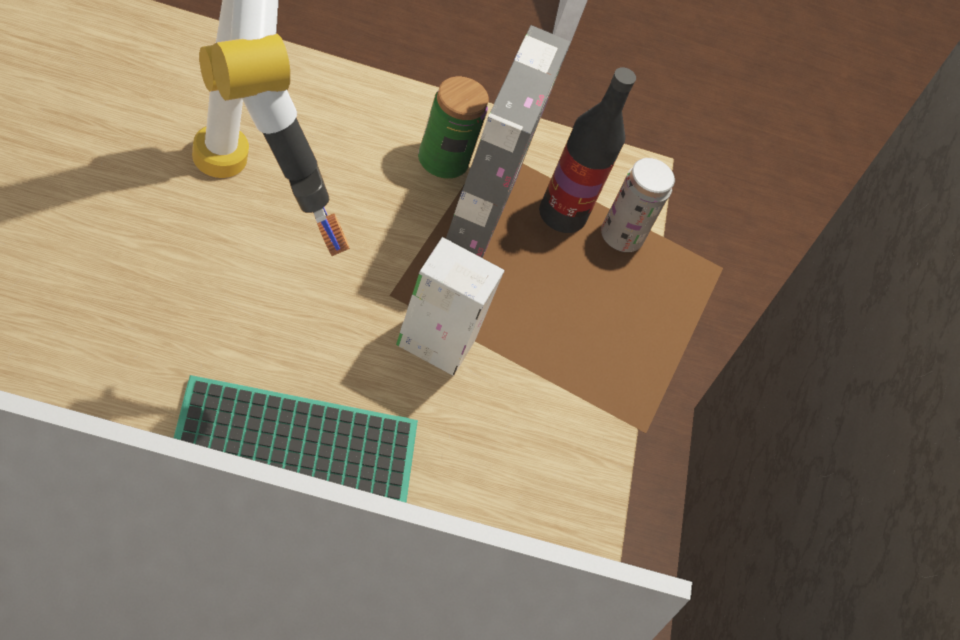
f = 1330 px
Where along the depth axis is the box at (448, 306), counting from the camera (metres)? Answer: 1.71
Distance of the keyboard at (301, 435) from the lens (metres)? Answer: 1.70
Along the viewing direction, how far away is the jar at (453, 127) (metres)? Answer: 1.91
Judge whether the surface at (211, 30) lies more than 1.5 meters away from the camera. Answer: Yes.
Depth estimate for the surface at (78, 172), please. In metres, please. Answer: 1.87
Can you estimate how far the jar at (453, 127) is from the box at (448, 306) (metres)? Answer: 0.33
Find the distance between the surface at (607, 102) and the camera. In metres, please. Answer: 1.82
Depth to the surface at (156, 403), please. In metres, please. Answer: 1.70
